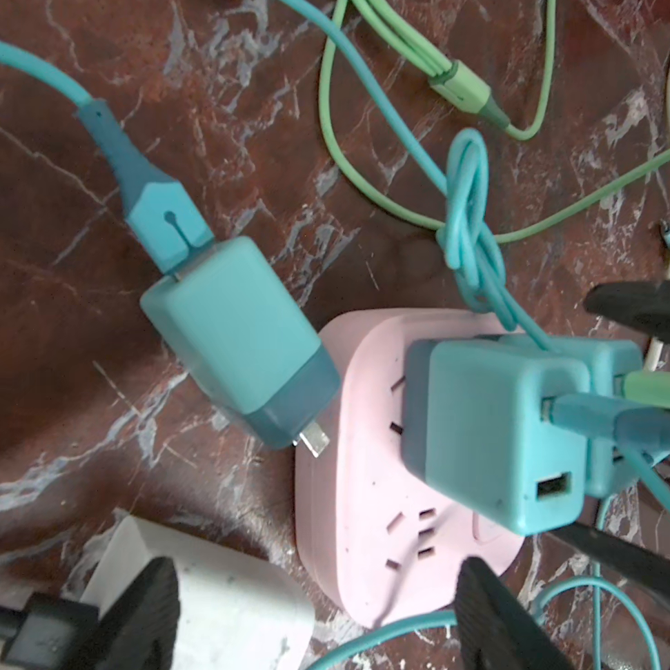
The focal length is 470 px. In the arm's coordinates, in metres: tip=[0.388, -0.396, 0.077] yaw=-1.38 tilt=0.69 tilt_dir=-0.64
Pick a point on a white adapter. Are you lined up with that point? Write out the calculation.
White adapter: pixel (245, 610)
Spot straight below the gripper: (209, 487)
Gap right in the picture ≈ 0.000 m
Gap up in the picture ≈ -0.022 m
Picture right, in the arm's axes = (cos(yaw), sin(yaw)) = (cos(-1.38), sin(-1.38)) = (0.190, -0.982)
Picture up, in the arm's axes = (-sin(yaw), cos(yaw)) = (0.982, 0.190)
Move = gap right × picture right + gap up × picture up = 0.000 × (0.190, -0.982) + (-0.022) × (0.982, 0.190) = (-0.022, -0.004) m
Goal = tip + move = (0.388, -0.396) + (-0.022, -0.004) = (0.366, -0.400) m
Distance to move = √((-0.022)² + (-0.004)²) = 0.022 m
Lined up (within 0.02 m)? 0.022 ≥ 0.02, so no
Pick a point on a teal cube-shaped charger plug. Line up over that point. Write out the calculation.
Teal cube-shaped charger plug: pixel (227, 317)
Spot straight below the gripper: (209, 487)
Gap right in the picture ≈ -0.009 m (measured parallel to the ground, though from here the point appears right of the landing spot)
Gap up in the picture ≈ 0.052 m
Picture right, in the arm's axes = (cos(yaw), sin(yaw)) = (cos(-1.38), sin(-1.38)) = (0.190, -0.982)
Picture up, in the arm's axes = (-sin(yaw), cos(yaw)) = (0.982, 0.190)
Move = gap right × picture right + gap up × picture up = -0.009 × (0.190, -0.982) + 0.052 × (0.982, 0.190) = (0.049, 0.019) m
Goal = tip + move = (0.388, -0.396) + (0.049, 0.019) = (0.437, -0.377) m
Distance to move = √(0.049² + 0.019²) = 0.053 m
Lined up to begin with (within 0.02 m)? 0.053 ≥ 0.02, so no
